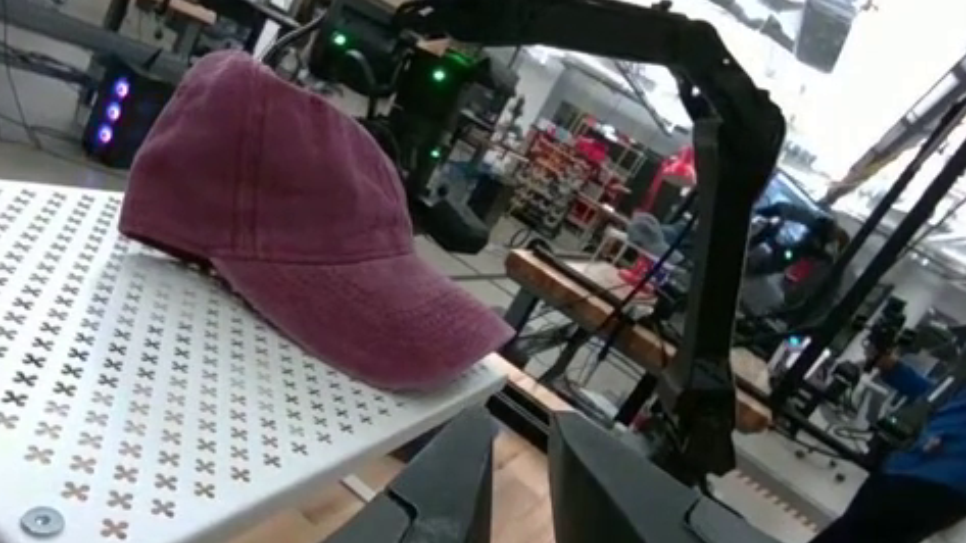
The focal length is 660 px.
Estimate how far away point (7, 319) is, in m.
0.23
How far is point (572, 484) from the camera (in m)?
0.09
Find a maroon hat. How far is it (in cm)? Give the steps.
Location: (264, 190)
Endpoints: (155, 123), (502, 342)
Apparent span = sqrt((502 - 155)^2 + (342 - 123)^2) = 410 px
Actual span ≈ 20.3 cm
Depth = focal length * actual span / apparent span = 660 * 20.3 / 410 = 32.7 cm
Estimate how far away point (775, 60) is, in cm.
390.0
